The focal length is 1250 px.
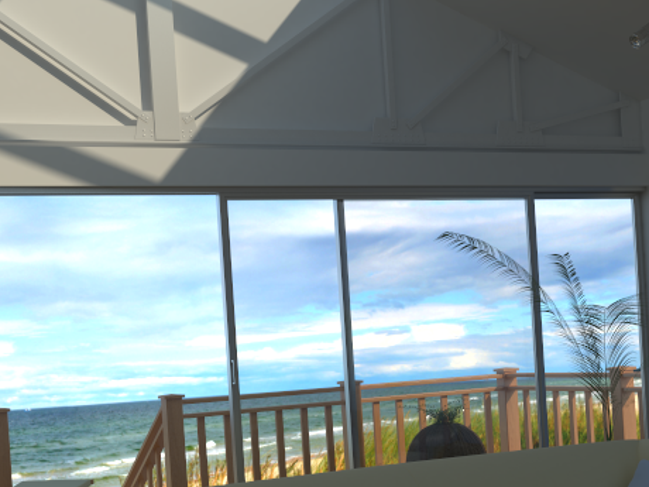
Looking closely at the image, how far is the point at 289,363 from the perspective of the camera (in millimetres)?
6953

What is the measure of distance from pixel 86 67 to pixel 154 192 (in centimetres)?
73

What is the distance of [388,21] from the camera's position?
7.40 m

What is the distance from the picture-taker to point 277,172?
696 centimetres

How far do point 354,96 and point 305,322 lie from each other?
53.1 inches

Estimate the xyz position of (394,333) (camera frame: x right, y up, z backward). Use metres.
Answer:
(0.41, -0.53, -7.25)

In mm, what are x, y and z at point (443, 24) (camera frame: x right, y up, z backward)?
(717, 1302, -7627)

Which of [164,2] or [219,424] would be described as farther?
[219,424]

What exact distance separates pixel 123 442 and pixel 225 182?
6.90 metres

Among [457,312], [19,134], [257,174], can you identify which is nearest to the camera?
[19,134]

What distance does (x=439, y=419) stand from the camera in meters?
7.33

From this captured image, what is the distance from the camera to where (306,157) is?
7042 millimetres

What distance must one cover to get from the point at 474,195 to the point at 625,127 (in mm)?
1236

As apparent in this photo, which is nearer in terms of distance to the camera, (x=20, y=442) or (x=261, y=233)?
(x=261, y=233)

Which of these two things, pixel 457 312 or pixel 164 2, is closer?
pixel 164 2

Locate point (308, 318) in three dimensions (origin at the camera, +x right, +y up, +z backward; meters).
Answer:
(-0.09, -0.42, -7.03)

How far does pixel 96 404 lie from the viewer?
1305 cm

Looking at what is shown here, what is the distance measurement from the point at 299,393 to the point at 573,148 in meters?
2.39

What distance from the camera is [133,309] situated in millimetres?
13252

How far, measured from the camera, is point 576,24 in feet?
24.2

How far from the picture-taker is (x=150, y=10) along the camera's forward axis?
6780mm

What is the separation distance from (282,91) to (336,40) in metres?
0.47

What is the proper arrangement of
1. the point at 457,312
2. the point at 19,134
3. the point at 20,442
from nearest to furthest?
1. the point at 19,134
2. the point at 457,312
3. the point at 20,442
